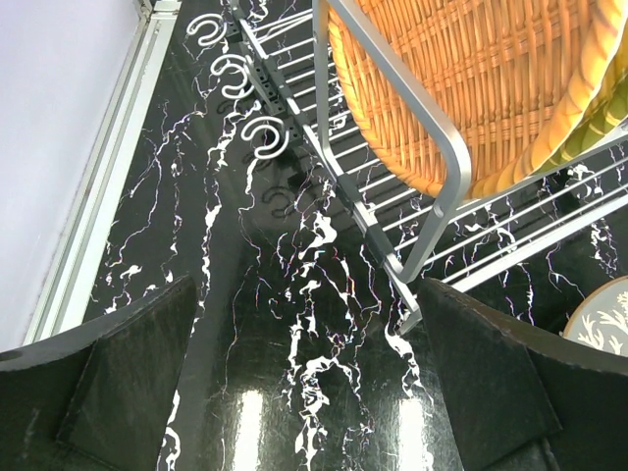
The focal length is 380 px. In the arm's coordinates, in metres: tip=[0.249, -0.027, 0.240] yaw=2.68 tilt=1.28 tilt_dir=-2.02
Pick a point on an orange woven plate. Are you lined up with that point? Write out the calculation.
Orange woven plate: at (513, 71)
Where the gripper would land if it went straight down: (319, 357)
Gap right in the image ≈ 0.078 m
Gap up in the image ≈ 0.078 m
Image right, in the arm's axes = (cos(yaw), sin(yaw)) = (cos(2.68), sin(2.68)) = (-0.895, 0.445)
Image up, in the arm's axes = (-sin(yaw), cos(yaw)) = (-0.445, -0.895)
Move = gap right · image right + gap up · image up = 0.078 · (-0.895, 0.445) + 0.078 · (-0.445, -0.895) = (-0.105, -0.035) m
Goal = tip + move = (0.249, -0.027) + (-0.105, -0.035) = (0.144, -0.062) m
Distance to move = √((-0.105)² + (-0.035)²) = 0.111 m
Lined up (within 0.02 m)? 0.111 ≥ 0.02, so no
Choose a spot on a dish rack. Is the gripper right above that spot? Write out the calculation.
Dish rack: at (426, 231)
Where the gripper would land if it went straight down: (319, 357)
Gap right in the image ≈ 0.065 m
Gap up in the image ≈ 0.052 m
Image right, in the arm's axes = (cos(yaw), sin(yaw)) = (cos(2.68), sin(2.68)) = (-0.895, 0.445)
Image up, in the arm's axes = (-sin(yaw), cos(yaw)) = (-0.445, -0.895)
Move = gap right · image right + gap up · image up = 0.065 · (-0.895, 0.445) + 0.052 · (-0.445, -0.895) = (-0.081, -0.018) m
Goal = tip + move = (0.249, -0.027) + (-0.081, -0.018) = (0.168, -0.045) m
Distance to move = √((-0.081)² + (-0.018)²) = 0.083 m
Lined up (within 0.02 m)? 0.083 ≥ 0.02, so no
